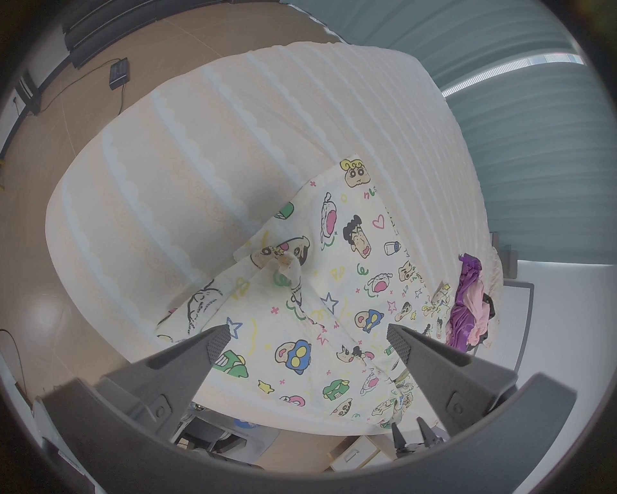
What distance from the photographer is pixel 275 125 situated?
18.0cm

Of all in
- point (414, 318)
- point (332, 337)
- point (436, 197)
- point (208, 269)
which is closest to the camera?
point (208, 269)

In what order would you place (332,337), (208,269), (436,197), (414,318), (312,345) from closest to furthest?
1. (208,269)
2. (312,345)
3. (332,337)
4. (414,318)
5. (436,197)

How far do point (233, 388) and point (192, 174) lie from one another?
24.2 cm

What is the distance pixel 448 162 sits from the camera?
0.438 metres

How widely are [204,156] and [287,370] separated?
253mm

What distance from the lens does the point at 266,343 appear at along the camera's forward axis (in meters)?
0.151

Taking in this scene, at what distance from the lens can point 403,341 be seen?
2.92 inches

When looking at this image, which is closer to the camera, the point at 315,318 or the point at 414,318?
the point at 315,318

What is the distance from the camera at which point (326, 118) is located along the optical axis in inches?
8.41

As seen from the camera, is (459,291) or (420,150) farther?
(459,291)

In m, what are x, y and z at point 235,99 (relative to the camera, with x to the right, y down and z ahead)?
(-0.090, -0.184, 0.155)

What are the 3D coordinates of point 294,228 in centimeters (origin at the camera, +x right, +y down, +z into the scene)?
(-1.4, -2.0, 18.3)

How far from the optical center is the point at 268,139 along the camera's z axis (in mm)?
177

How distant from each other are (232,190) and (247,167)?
0.032 m

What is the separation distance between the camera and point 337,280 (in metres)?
0.217

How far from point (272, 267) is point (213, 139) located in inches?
6.06

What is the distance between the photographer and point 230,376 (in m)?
0.147

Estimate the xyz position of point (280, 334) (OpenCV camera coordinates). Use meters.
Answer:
(-0.027, 0.089, 0.156)

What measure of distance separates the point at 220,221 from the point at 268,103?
16.8 centimetres

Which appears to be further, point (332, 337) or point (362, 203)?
point (362, 203)

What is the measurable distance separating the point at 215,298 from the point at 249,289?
0.031 meters

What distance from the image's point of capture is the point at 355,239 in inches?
9.17
